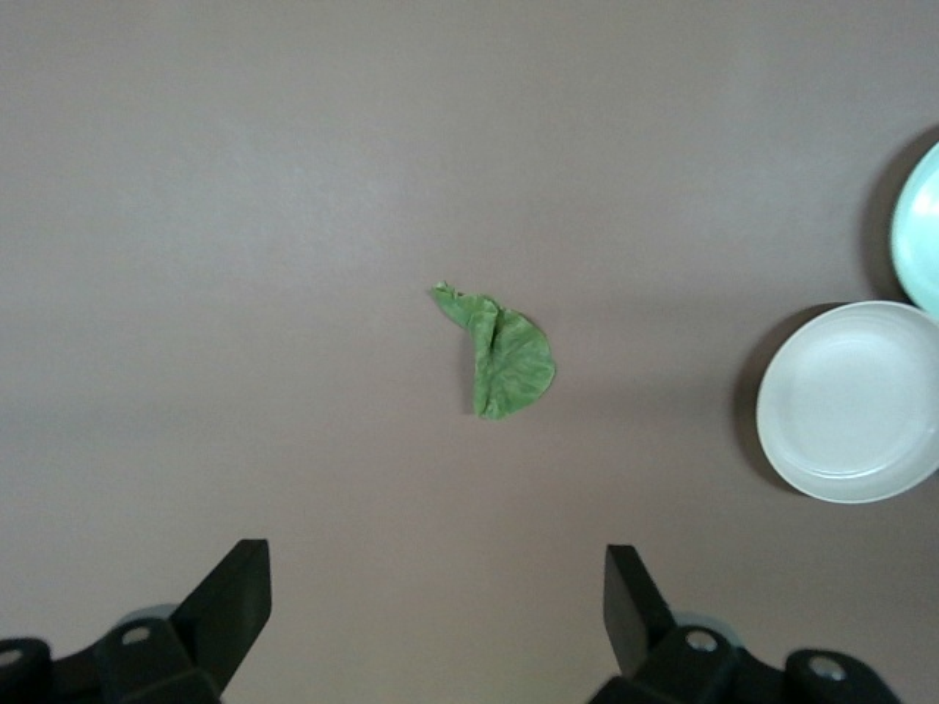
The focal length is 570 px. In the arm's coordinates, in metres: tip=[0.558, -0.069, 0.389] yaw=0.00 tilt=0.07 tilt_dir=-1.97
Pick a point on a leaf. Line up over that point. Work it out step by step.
Leaf: pixel (514, 377)
Going straight down, the gripper lands at: (474, 359)
Error right in the picture ≈ 0.038 m
Error up in the picture ≈ -0.018 m
Picture right, in the arm's axes = (cos(yaw), sin(yaw)) = (cos(0.00), sin(0.00)) = (1.000, 0.000)
Picture up, in the arm's axes = (-sin(yaw), cos(yaw)) = (0.000, 1.000)
Move = error right × picture right + error up × picture up = 0.038 × (1.000, 0.000) + (-0.018) × (0.000, 1.000) = (0.038, -0.018) m
Goal = tip + move = (0.558, -0.069) + (0.038, -0.018) = (0.596, -0.087) m
Length of the move = √(0.038² + (-0.018)²) = 0.042 m
Lined up before the move (within 0.02 m)? 0.042 ≥ 0.02, so no
